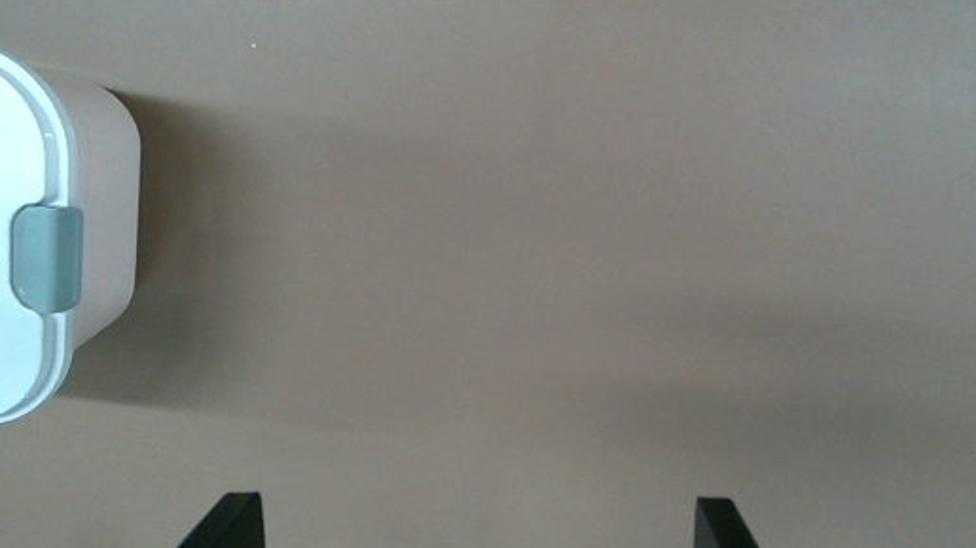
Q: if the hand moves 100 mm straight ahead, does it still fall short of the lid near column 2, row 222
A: Yes
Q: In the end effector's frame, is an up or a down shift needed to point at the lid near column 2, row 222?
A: up
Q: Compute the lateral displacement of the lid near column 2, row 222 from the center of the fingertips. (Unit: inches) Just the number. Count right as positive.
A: -11.9
